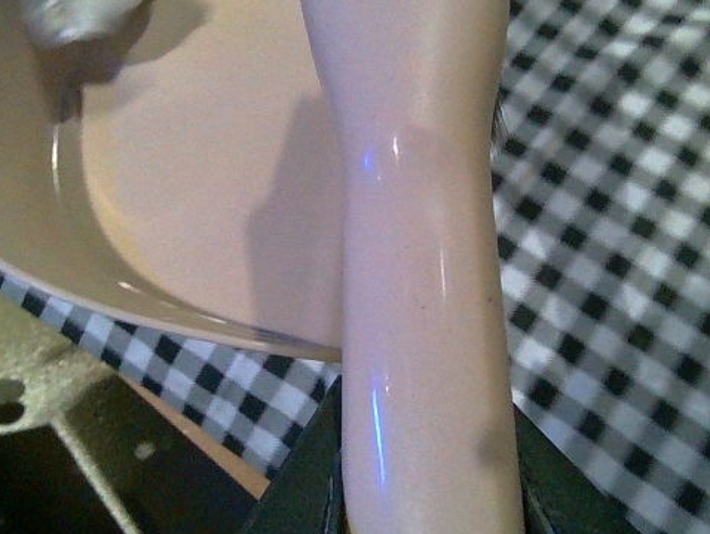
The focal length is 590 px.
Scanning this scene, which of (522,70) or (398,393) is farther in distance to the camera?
(522,70)

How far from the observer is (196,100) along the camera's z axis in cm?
20.7

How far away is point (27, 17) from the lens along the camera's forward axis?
0.664 ft

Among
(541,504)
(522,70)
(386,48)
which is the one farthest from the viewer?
(522,70)

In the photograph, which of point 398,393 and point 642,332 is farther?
point 642,332

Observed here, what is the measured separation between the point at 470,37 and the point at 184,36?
15.3 cm

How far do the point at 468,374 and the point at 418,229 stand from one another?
0.83 inches

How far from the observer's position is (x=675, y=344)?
0.21 m

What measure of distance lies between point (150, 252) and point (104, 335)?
35mm

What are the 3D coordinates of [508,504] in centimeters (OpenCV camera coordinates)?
(1.9, 3.0, 7.4)

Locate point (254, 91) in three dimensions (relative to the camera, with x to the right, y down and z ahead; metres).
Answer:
(-0.035, -0.061, 0.206)

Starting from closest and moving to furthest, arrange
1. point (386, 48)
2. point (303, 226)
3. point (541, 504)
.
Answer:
point (541, 504), point (386, 48), point (303, 226)

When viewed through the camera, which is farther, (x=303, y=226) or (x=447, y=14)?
(x=303, y=226)

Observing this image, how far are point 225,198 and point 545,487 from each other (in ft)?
0.49

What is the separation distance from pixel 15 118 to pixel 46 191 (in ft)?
0.09

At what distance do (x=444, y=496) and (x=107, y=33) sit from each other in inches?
8.12

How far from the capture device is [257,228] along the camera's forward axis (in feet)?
0.64

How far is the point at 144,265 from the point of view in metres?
0.20

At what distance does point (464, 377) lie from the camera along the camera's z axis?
0.254ft

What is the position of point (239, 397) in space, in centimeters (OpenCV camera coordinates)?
(-4.0, 4.5, 20.6)

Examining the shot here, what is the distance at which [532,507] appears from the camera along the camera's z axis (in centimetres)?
7.2

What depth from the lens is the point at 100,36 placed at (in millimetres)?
213

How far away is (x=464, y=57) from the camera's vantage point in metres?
0.09
